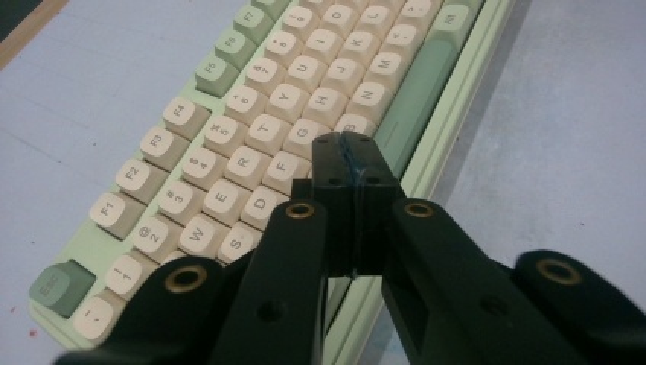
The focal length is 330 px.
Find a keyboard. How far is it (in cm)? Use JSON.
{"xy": [252, 128], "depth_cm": 15.6}
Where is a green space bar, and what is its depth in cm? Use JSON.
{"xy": [418, 92], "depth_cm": 14.7}
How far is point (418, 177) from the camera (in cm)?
13.8
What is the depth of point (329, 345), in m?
0.118
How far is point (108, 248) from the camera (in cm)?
15.2
